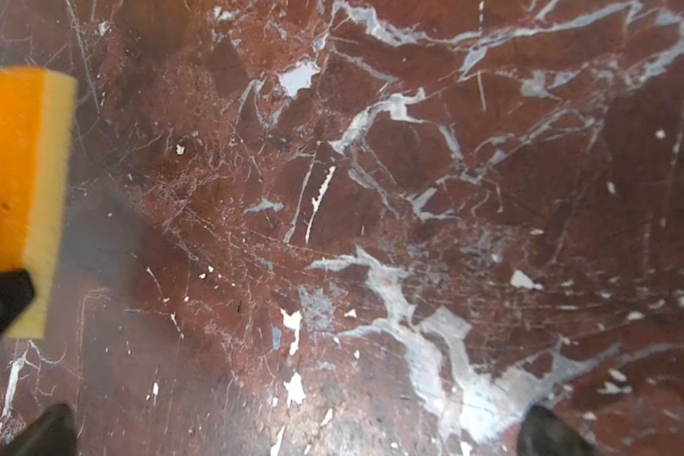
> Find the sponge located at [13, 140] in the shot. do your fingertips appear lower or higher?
Lower
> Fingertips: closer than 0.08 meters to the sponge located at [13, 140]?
Nope
